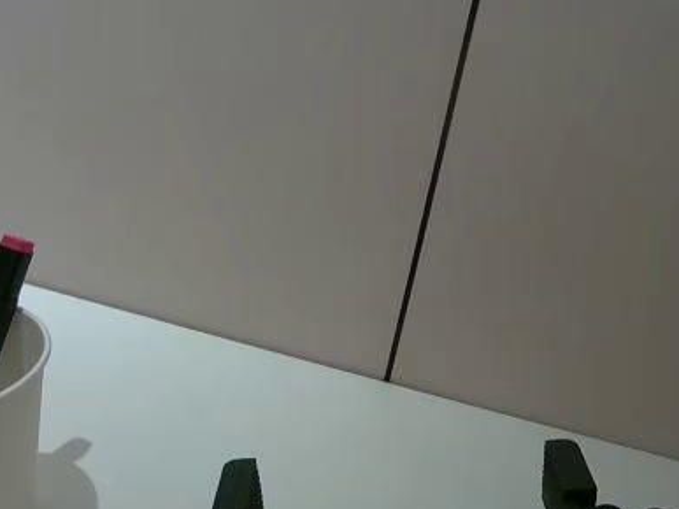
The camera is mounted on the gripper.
### how far between the point at (609, 41) and the point at (41, 200)
Give it in meters. Roughly is fine.
0.41 metres

### how far between the point at (479, 111) and the point at (425, 257)
Give it in meters. Roughly is fine.
0.11 metres

### how far between the point at (269, 395) and the point at (42, 301)
Give it in meters. Roughly is fine.
0.20 metres

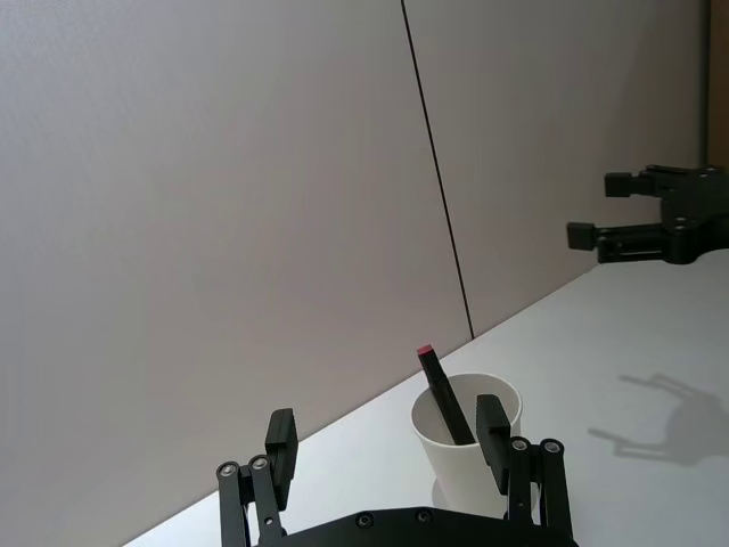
### how far between the point at (293, 95) and the point at (130, 294)
Give it in meters. Roughly is fine.
0.25 metres

### how far between the point at (679, 92) and the point at (398, 391)
Give it in meters. Roughly is fine.
0.69 metres

### how far between the point at (188, 511) and the point at (461, 40)
Give it in meters. Roughly is fine.
0.62 metres

